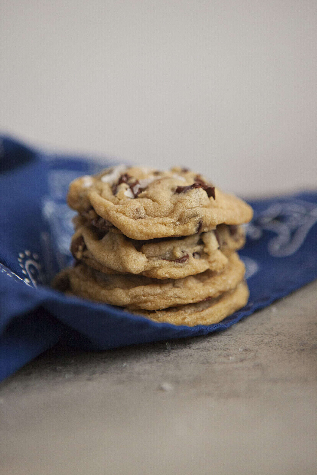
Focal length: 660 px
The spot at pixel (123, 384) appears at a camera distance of 24.0 centimeters.
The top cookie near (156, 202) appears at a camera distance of 27.6 centimeters.
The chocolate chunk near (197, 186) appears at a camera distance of 27.8 centimeters.
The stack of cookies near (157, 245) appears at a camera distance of 27.7 centimeters.
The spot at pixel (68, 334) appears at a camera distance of 26.3 centimeters.
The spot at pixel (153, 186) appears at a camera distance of 28.5 centimeters.
